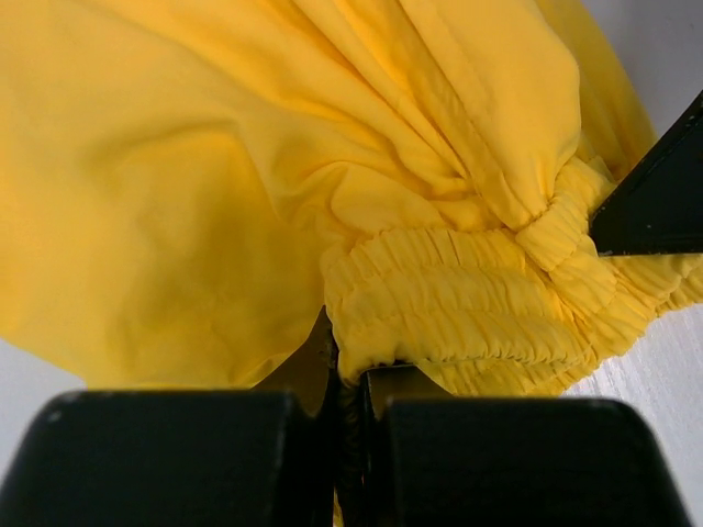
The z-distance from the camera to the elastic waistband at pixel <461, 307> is 11 centimeters.
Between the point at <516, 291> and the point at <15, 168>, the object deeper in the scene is the point at <15, 168>.
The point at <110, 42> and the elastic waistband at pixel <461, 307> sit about 16 centimeters from each other.
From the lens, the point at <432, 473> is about 3 centimeters away.
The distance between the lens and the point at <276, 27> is 15 centimeters.
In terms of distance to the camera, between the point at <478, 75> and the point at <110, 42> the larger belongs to the point at <110, 42>.
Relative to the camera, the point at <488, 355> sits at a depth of 11 centimeters.
